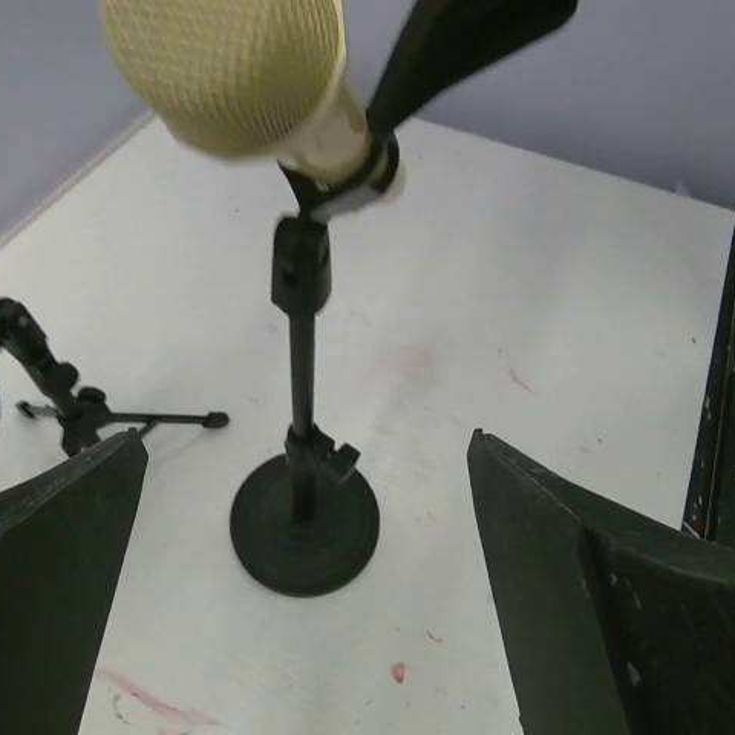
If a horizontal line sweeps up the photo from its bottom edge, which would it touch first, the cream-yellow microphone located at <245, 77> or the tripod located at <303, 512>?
the tripod
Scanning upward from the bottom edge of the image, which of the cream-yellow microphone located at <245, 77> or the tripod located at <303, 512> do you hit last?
the cream-yellow microphone
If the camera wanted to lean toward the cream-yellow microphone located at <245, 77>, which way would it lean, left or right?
left
